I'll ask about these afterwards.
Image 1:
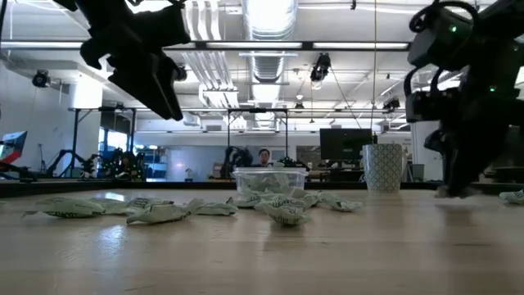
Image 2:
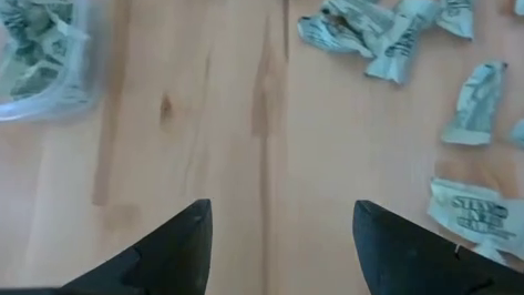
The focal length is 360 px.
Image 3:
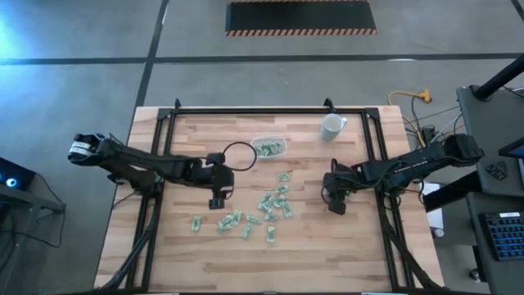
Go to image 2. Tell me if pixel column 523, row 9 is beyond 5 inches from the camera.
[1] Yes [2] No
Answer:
1
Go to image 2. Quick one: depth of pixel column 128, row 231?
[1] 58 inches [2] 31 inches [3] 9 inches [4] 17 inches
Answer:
3
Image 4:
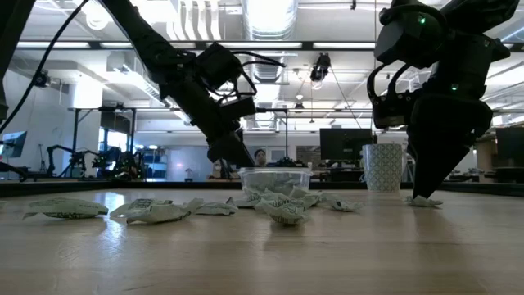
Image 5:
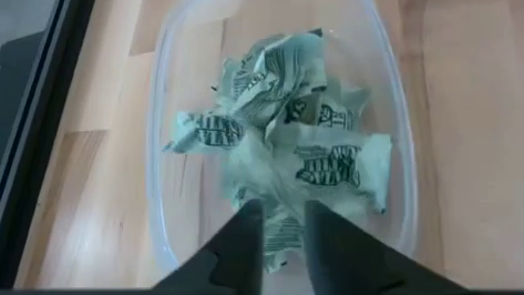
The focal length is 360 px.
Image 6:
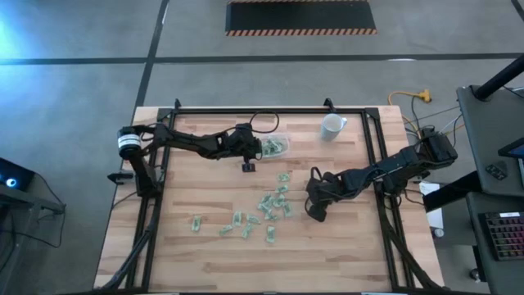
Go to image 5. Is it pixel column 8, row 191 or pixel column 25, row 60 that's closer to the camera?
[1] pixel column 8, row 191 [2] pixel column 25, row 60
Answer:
1
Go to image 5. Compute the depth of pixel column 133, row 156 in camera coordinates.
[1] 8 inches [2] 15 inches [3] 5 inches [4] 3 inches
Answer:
1
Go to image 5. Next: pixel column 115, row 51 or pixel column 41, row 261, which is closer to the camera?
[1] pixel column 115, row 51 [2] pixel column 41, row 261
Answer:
2
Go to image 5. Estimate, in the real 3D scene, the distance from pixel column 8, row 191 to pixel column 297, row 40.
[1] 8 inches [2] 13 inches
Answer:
1
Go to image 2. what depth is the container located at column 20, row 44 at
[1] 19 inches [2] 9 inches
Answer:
2
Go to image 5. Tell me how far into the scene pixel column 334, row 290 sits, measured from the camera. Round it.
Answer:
3 inches
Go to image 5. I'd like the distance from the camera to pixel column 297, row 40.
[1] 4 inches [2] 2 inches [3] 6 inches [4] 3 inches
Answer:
3
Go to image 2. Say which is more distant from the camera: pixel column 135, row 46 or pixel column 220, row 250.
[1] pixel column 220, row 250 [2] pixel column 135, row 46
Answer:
2
